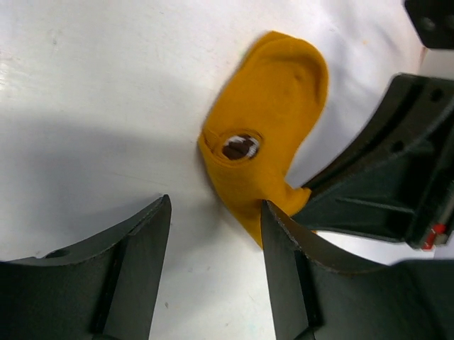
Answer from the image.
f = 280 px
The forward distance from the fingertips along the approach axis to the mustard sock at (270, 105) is 7.5 centimeters.
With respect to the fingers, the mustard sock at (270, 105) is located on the right.
